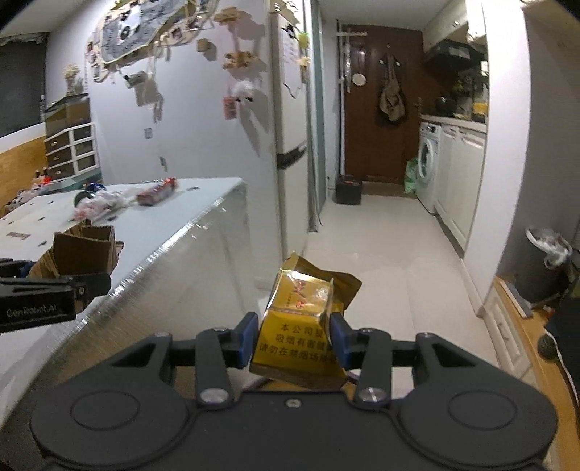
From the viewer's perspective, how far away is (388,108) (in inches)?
100.12

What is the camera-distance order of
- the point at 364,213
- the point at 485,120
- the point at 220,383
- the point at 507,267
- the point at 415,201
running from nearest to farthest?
1. the point at 220,383
2. the point at 507,267
3. the point at 485,120
4. the point at 364,213
5. the point at 415,201

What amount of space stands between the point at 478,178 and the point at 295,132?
1.07 metres

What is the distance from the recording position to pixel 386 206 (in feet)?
8.00

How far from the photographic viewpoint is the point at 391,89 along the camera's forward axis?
2.43 metres

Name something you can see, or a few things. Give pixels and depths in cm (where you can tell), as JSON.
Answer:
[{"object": "gold cigarette pack", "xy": [301, 322], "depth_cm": 12.4}, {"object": "lined trash bin", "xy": [544, 261]}]

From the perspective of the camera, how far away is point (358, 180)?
250.4 cm

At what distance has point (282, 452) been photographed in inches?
1.55

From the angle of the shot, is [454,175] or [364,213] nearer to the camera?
[454,175]

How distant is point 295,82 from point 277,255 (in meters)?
0.86

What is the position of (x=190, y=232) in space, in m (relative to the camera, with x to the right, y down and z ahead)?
(-0.160, -0.029, 0.381)

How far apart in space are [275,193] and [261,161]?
0.509 ft

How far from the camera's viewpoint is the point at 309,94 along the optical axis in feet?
4.59

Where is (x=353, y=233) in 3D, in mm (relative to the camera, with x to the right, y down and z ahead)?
(419, -137, 1988)

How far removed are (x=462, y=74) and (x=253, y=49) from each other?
246.6cm

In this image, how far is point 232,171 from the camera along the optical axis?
1136mm

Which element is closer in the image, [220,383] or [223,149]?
[220,383]

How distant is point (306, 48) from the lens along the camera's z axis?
1.15 meters
